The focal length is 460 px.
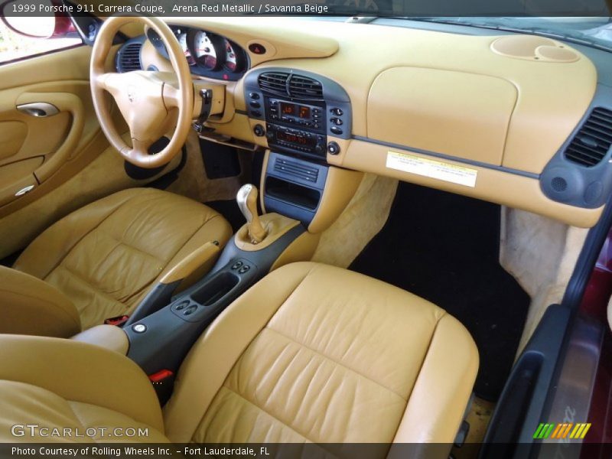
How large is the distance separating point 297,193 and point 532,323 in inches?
36.1

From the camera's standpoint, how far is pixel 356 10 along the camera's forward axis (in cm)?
179

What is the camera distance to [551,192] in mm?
1185

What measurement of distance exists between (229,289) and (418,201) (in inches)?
40.3

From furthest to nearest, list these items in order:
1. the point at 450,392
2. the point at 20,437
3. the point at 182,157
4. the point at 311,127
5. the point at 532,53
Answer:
the point at 182,157
the point at 311,127
the point at 532,53
the point at 450,392
the point at 20,437

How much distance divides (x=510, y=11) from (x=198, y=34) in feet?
3.41

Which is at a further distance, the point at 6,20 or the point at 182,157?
the point at 182,157

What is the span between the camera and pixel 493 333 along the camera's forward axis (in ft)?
5.28

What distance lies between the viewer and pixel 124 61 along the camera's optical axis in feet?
6.25

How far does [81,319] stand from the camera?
1.50m

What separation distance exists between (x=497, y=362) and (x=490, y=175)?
66cm

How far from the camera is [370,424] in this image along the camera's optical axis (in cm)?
97

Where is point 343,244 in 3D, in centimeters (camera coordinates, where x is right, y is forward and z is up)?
(15, 187, -6)

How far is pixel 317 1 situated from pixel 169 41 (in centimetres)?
79

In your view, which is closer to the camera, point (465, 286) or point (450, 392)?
point (450, 392)

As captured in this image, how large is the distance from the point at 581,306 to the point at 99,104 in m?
1.61

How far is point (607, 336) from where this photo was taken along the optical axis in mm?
1143

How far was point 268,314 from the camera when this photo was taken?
1215 millimetres

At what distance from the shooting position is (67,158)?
1.84m

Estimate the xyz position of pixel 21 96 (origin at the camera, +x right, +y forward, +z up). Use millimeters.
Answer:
(-1028, 1664, 483)

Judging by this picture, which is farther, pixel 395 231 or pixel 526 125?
pixel 395 231

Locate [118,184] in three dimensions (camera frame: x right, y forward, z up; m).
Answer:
(-0.84, 2.06, 0.20)

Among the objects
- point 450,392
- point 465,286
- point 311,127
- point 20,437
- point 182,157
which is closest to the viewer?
point 20,437
